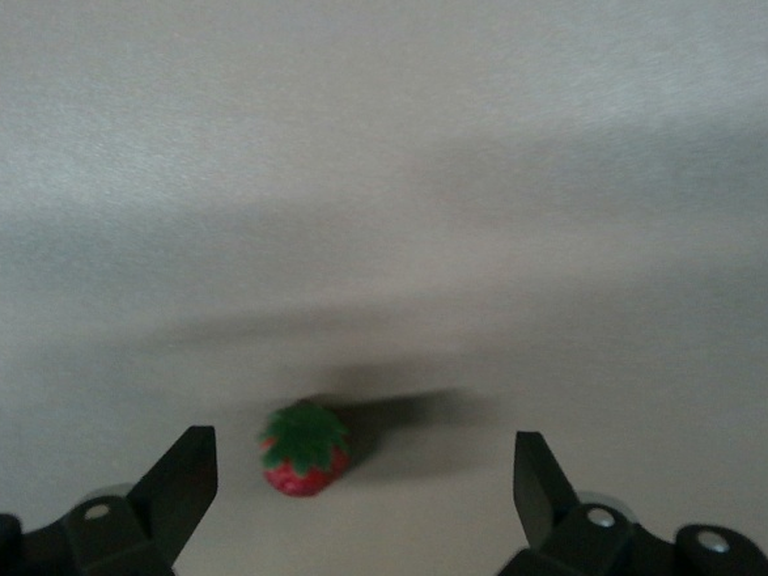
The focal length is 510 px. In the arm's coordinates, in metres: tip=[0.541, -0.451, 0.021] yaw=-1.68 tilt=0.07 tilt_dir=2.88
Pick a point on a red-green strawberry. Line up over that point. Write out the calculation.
Red-green strawberry: at (302, 439)
Going straight down, the gripper lands at: (371, 422)
Offset right in the image ≈ -0.022 m
Offset up in the image ≈ 0.002 m
Image right, in the arm's axes = (cos(yaw), sin(yaw)) = (cos(-1.68), sin(-1.68)) = (-0.109, -0.994)
Image up, in the arm's axes = (-sin(yaw), cos(yaw)) = (0.994, -0.109)
Move = offset right * image right + offset up * image up = -0.022 * (-0.109, -0.994) + 0.002 * (0.994, -0.109) = (0.004, 0.022) m
Goal = tip + move = (0.541, -0.451) + (0.004, 0.022) = (0.545, -0.429) m
Length of the move = sqrt(0.004^2 + 0.022^2) = 0.022 m
Lined up to begin with (within 0.02 m)? 0.022 >= 0.02, so no
